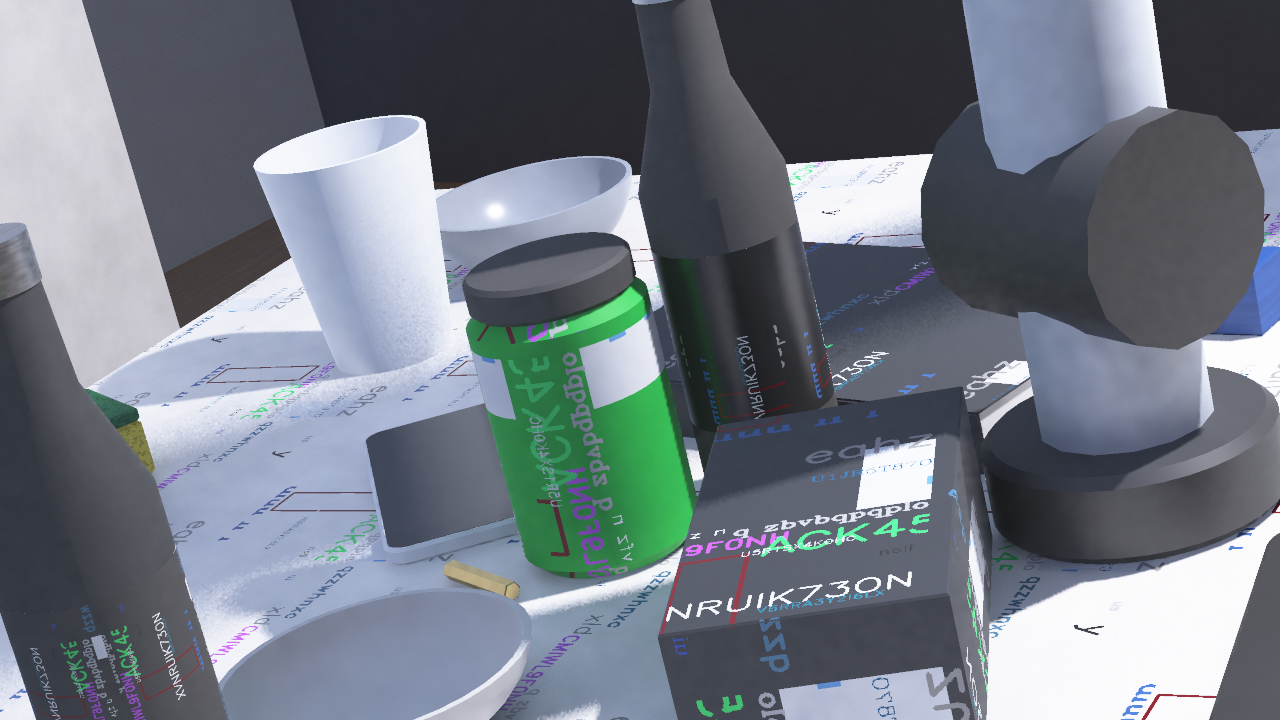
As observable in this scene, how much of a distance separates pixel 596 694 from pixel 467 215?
597 mm

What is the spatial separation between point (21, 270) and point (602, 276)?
0.876 feet

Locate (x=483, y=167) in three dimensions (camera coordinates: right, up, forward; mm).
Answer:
(-301, 371, 5167)

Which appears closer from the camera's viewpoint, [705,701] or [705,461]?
[705,701]

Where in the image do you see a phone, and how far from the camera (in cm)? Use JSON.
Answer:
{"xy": [438, 486], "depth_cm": 118.3}

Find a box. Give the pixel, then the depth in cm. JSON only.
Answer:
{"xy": [836, 569], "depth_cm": 87.3}

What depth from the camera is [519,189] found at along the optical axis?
1.541 meters

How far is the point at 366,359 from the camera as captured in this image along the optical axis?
4.515 ft

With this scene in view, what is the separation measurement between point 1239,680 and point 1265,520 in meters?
0.144

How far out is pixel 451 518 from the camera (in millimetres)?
1144

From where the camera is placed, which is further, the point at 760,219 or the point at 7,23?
the point at 7,23

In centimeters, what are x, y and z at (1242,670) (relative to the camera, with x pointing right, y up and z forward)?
(19.2, -9.9, 85.6)

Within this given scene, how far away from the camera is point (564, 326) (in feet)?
3.386

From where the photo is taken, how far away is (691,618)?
862 millimetres

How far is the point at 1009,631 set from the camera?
94.5 centimetres

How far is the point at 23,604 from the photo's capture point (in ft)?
2.800

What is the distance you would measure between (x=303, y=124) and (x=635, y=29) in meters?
0.870

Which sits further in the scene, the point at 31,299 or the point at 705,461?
the point at 705,461

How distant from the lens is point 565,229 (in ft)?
4.718
